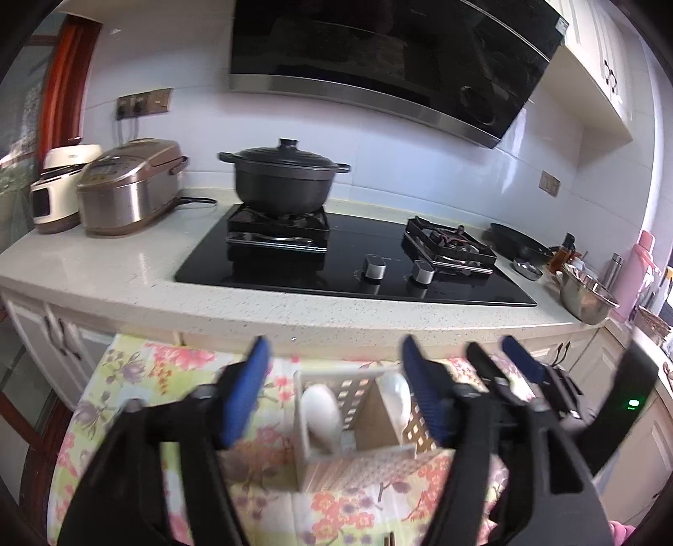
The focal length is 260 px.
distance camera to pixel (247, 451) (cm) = 25.0
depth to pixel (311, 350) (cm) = 38.1
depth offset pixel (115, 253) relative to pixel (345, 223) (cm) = -34.3
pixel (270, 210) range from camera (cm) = 50.1
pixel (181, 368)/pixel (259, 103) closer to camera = pixel (181, 368)
